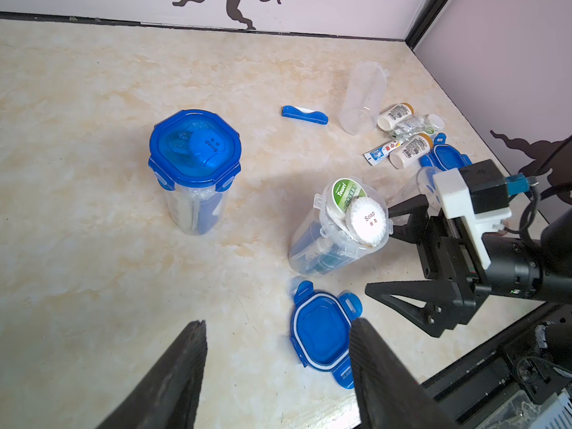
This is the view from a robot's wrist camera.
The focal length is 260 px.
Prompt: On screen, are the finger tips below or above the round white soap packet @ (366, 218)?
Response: below

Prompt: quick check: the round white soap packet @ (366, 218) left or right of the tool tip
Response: right

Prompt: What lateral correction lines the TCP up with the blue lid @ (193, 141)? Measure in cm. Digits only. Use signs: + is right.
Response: -7.9

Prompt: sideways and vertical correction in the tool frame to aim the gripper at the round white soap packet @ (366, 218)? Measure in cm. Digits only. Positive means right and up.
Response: 9.0, -5.3

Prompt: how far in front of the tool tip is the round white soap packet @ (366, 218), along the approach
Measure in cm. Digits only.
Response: 15.5

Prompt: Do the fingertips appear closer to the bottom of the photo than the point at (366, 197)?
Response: yes

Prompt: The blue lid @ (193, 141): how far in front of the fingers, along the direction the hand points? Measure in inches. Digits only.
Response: 7.1

